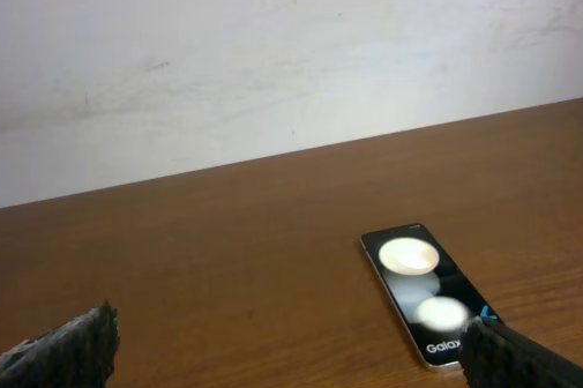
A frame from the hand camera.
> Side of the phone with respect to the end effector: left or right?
right
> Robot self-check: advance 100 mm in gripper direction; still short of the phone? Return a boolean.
true
